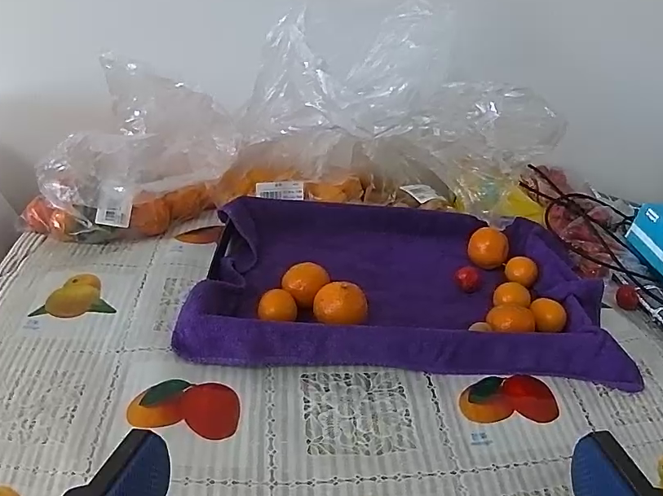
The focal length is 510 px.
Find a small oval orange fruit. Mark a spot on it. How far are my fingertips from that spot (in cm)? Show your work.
Where the fingertips would meet: at (370, 425), depth ≈ 13.1 cm
Small oval orange fruit: at (340, 303), depth ≈ 39.4 cm
Ahead = object depth − fingertip depth = 39.4 − 13.1 = 26.3 cm
Right of the fingertips ≈ -2.4 cm
Down from the fingertips ≈ -2.7 cm
Distance = √(ahead² + right² + down²) = √(26.3² + (-2.4)² + (-2.7)²) = 26.5 cm
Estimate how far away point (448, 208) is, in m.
0.566
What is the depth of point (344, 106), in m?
0.363
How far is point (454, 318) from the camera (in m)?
0.450
